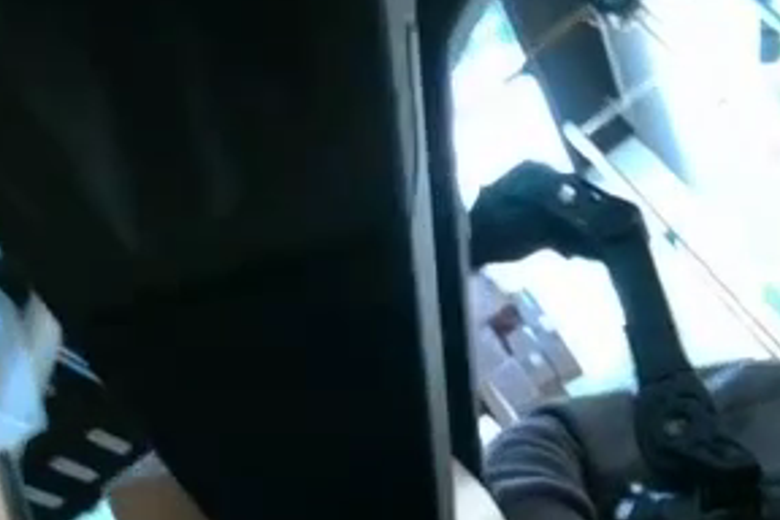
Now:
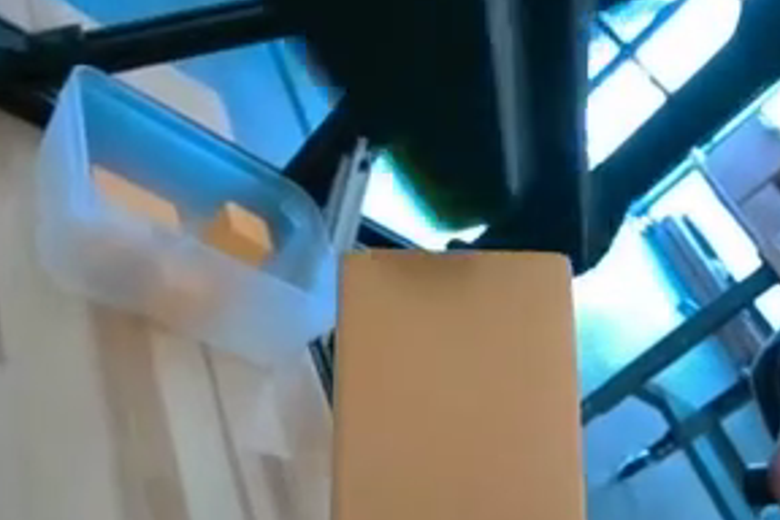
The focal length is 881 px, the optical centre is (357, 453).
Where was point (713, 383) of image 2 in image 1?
hidden
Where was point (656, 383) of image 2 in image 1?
hidden
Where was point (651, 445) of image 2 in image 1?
out of view
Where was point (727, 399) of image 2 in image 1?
hidden
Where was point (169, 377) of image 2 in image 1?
out of view
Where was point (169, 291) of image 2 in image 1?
out of view
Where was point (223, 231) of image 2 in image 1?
out of view
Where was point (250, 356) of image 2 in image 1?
out of view
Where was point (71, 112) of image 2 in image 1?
out of view
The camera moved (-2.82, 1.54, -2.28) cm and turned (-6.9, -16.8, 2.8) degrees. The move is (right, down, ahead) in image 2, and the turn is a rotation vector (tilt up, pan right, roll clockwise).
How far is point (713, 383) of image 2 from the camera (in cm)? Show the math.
Same point in image 1: hidden, so can't triangulate
Estimated depth ≈ 351.4 cm
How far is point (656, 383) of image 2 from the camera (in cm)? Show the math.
Same point in image 1: hidden, so can't triangulate
Estimated depth ≈ 340.1 cm
